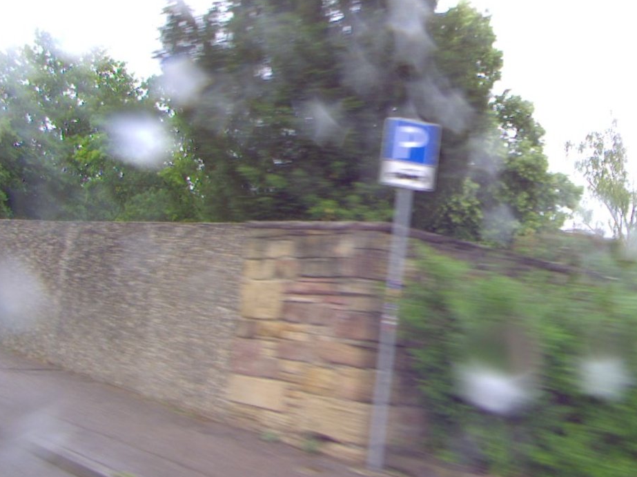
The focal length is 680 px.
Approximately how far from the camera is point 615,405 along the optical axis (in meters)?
4.96

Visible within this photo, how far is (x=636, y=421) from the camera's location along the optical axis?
4.97 m

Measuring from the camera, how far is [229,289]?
8.10 m

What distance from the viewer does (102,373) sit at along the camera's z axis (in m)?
9.95

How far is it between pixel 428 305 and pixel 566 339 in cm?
128

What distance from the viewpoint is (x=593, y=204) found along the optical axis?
41.7m

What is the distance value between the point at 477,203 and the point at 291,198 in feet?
45.2

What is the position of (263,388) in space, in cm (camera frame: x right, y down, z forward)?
(-57, 152, 721)

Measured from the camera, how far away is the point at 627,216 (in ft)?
131

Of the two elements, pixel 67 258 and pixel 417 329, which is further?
pixel 67 258

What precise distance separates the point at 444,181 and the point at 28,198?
3429 centimetres

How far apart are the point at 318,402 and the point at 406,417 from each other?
33.8 inches

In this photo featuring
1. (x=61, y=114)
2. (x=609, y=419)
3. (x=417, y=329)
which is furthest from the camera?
(x=61, y=114)

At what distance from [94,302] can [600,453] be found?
25.3ft

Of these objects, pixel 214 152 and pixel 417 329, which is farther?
pixel 214 152

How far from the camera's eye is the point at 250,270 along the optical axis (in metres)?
7.75

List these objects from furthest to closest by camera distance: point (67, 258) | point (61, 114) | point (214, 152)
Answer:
point (61, 114) > point (67, 258) > point (214, 152)

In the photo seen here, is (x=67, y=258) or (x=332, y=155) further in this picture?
(x=67, y=258)

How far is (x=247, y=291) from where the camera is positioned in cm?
772

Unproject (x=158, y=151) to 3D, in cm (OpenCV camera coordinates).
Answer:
(-553, -291, 2608)

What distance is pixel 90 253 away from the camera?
1107 centimetres

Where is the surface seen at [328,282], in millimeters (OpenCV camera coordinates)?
(110, 420, 6743)

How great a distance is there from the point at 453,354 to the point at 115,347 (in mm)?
5639
